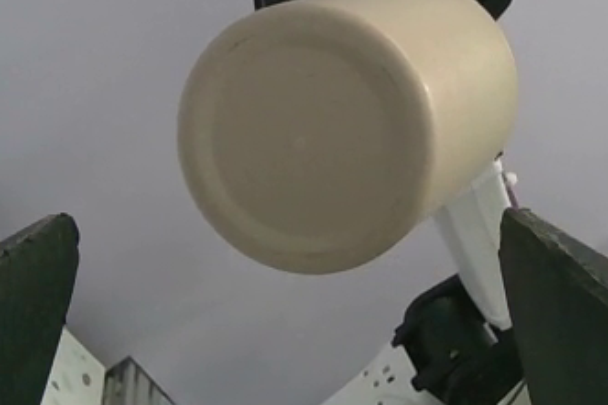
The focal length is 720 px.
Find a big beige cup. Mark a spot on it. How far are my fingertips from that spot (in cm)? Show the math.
Where the fingertips would meet: pixel (289, 219), depth ≈ 14.8 cm
Big beige cup: pixel (350, 105), depth ≈ 15.2 cm
Forward = object depth - fingertip depth = 15.2 - 14.8 = 0.4 cm
Right of the fingertips ≈ 1.3 cm
Down from the fingertips ≈ -2.3 cm
Straight-line distance = sqrt(forward^2 + right^2 + down^2) = sqrt(0.4^2 + 1.3^2 + (-2.3)^2) = 2.7 cm
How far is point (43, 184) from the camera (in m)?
0.825
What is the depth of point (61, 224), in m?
0.138
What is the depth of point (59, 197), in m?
0.833
